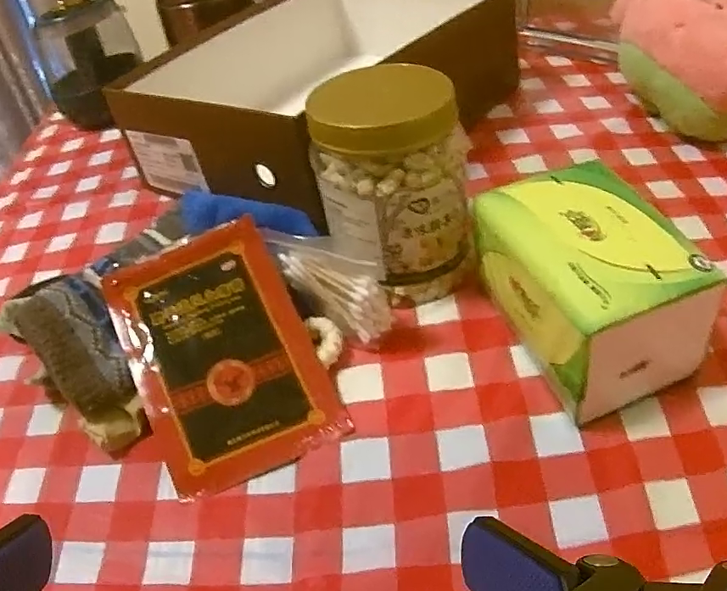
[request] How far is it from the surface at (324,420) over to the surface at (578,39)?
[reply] 22.5 inches
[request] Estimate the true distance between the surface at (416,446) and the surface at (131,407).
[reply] 6.9 inches
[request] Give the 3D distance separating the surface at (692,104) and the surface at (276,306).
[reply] 16.4 inches
